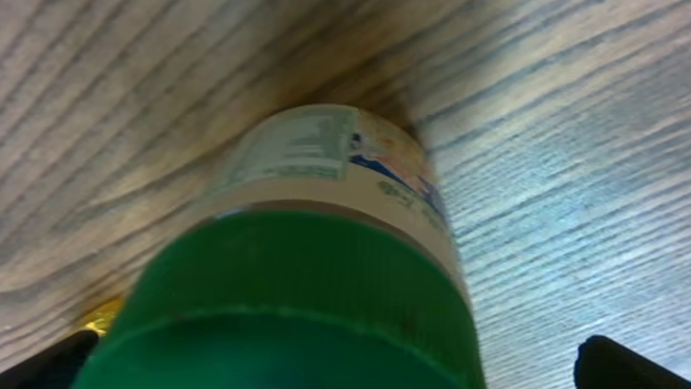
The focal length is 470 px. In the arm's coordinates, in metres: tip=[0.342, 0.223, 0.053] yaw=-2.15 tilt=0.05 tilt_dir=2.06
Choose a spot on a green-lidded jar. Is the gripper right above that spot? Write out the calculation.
Green-lidded jar: at (290, 340)
Spot straight below the gripper: (359, 213)
Offset right in the picture ≈ -0.007 m
Offset up in the picture ≈ 0.030 m, ignoring height (the point only appears below the landing spot because of the viewpoint)
Picture right, in the arm's axes = (cos(yaw), sin(yaw)) = (cos(-2.15), sin(-2.15)) = (-0.547, -0.837)
Picture up, in the arm's axes = (-sin(yaw), cos(yaw)) = (0.837, -0.547)
Move = offset right × picture right + offset up × picture up = -0.007 × (-0.547, -0.837) + 0.030 × (0.837, -0.547) = (0.029, -0.011) m
Goal = tip + move = (0.342, 0.223) + (0.029, -0.011) = (0.371, 0.212) m
Distance to move = √(0.029² + (-0.011)²) = 0.031 m
Lined up (within 0.02 m)? 0.031 ≥ 0.02, so no
